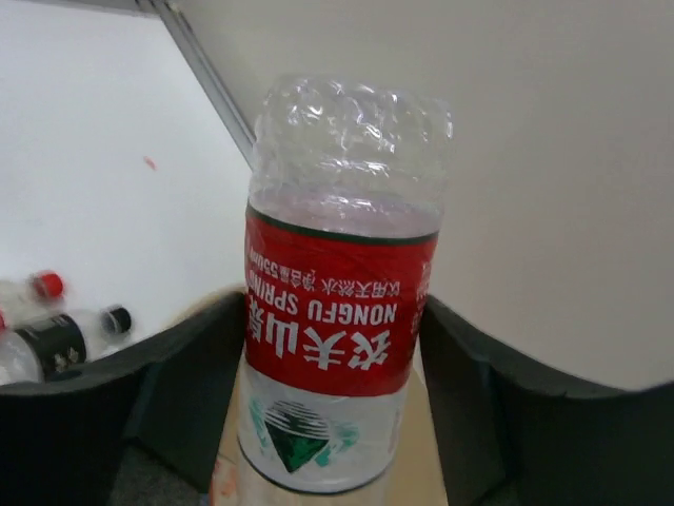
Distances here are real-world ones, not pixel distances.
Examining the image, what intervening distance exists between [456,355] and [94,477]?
0.074 meters

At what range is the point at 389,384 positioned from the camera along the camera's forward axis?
0.404 feet

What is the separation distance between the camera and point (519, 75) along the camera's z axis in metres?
0.422

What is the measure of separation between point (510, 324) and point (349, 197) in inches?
18.00

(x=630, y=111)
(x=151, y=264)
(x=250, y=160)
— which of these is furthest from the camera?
(x=250, y=160)

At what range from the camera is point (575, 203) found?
0.419m

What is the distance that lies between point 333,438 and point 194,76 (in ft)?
2.476

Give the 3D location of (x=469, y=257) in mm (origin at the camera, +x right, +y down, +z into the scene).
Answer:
(154, 10, 519)

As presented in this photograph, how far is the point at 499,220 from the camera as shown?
47.9cm

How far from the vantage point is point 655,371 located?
1.342 feet

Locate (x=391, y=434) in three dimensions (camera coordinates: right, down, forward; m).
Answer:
(0.015, 0.060, 0.134)

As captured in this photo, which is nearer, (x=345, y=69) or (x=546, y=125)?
(x=546, y=125)

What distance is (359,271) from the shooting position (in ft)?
0.354

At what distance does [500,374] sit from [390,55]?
516mm

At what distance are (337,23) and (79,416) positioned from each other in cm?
60.2

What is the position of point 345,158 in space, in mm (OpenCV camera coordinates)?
(0, -25, 113)

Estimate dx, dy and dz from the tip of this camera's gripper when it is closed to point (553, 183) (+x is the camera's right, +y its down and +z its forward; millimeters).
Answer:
(222, -88, 279)

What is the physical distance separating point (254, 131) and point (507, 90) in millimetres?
457

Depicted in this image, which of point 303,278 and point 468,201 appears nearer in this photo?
point 303,278

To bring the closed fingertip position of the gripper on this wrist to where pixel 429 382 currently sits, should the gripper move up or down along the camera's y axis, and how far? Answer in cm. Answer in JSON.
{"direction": "down", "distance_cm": 2.1}

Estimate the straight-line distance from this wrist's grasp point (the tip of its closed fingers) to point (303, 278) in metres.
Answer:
0.040

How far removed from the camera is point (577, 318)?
0.448 metres

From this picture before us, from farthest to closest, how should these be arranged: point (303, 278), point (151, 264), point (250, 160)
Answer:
1. point (250, 160)
2. point (151, 264)
3. point (303, 278)

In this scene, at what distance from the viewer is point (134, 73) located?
0.653 metres

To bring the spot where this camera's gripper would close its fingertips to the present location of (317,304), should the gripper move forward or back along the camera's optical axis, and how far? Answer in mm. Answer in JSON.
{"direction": "back", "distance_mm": 38}

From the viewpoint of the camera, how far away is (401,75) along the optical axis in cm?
51.4
